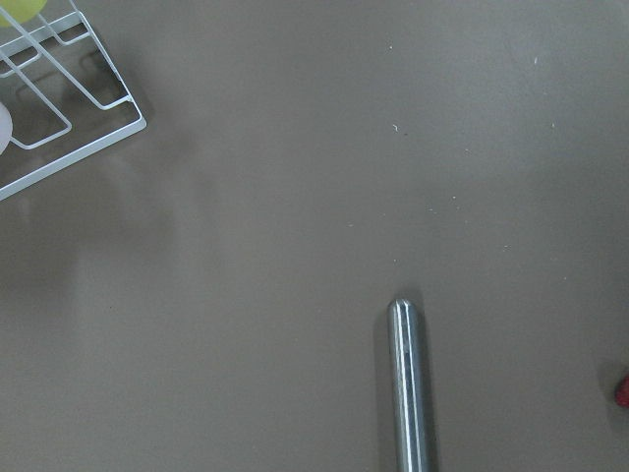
1. By how much does the camera's distance to the spot at pixel <484, 129> exceed its distance to the spot at pixel <357, 380>? Report lengths in centimeters. Roughly is fine.
approx. 6 centimetres
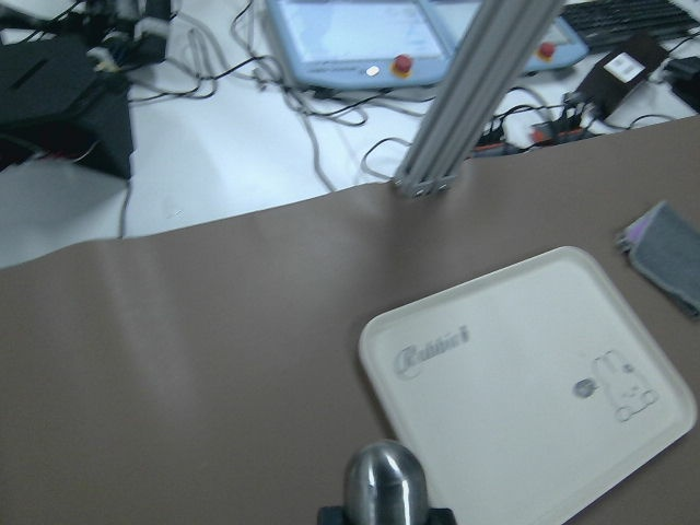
2. By how much does the camera's distance to the spot at pixel <423, 199> exceed its distance to the spot at pixel <1, 294>? Report lengths in centimeters. Roughly is fine.
approx. 22 centimetres
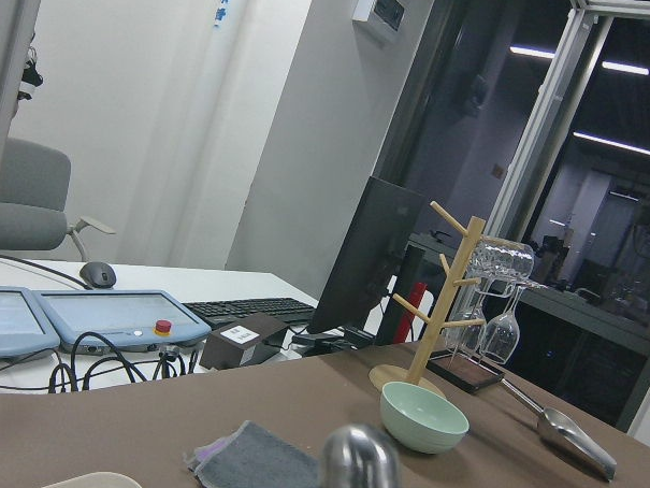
3. By how much does the camera's distance to the spot at pixel <216, 66> exceed its distance to the spot at pixel <136, 405>? Report lengths in centimeters. Roughly is fine.
approx. 193 centimetres
